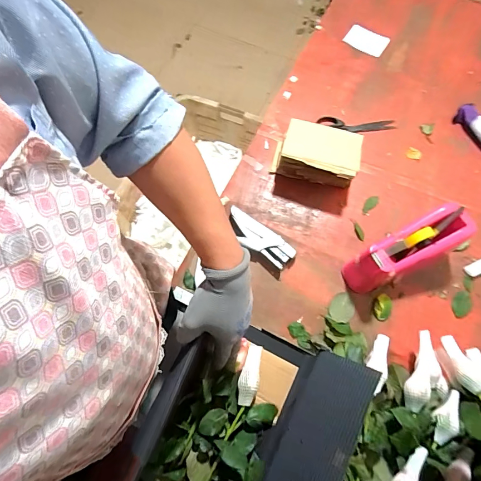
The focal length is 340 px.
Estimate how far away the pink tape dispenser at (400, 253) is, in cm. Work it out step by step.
Edge pixels: (345, 285), (468, 214)
Actual size ≈ 24.7 cm
Apparent size = √((468 - 345)² + (285 - 214)²) = 142 px
Depth = focal length · actual size / apparent size = 340 · 24.7 / 142 = 59.1 cm
